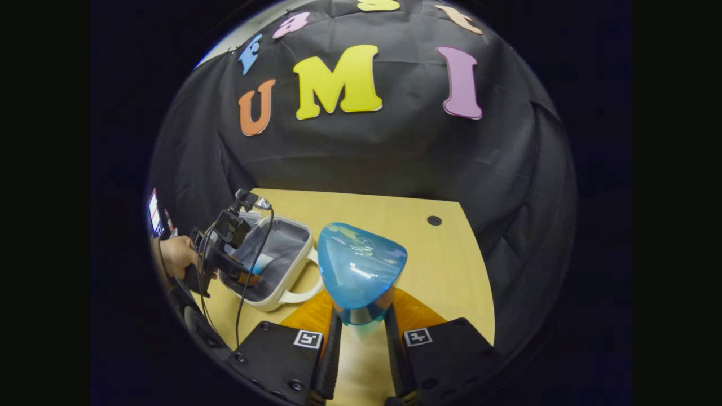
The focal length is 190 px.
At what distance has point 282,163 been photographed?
0.766 meters

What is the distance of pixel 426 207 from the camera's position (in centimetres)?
68.4

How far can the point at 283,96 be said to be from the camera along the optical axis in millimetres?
565

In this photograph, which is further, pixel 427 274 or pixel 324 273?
pixel 427 274

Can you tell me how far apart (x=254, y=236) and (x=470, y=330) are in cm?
57.6

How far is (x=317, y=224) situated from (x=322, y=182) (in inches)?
10.15

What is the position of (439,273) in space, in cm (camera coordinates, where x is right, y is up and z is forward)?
(21.0, -15.6, 43.0)

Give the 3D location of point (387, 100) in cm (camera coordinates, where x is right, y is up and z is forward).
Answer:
(9.9, 46.6, 51.1)

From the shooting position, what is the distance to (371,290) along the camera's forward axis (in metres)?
0.069

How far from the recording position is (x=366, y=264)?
0.244ft

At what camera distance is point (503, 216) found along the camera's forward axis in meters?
0.736

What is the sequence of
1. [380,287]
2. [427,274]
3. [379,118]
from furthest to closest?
[379,118], [427,274], [380,287]

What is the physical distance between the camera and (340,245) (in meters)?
0.082

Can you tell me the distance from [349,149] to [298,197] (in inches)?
12.93

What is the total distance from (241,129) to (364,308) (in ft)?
3.477

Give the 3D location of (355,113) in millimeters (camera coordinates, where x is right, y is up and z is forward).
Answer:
(-12, 433, 566)

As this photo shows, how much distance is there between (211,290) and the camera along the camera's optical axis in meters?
0.387

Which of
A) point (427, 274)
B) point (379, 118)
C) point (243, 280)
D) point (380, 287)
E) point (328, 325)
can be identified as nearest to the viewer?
point (380, 287)

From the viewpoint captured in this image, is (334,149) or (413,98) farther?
(334,149)

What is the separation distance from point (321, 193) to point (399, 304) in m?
0.752

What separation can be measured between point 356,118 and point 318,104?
0.168 metres

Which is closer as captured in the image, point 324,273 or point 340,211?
point 324,273

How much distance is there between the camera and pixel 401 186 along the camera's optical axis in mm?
731
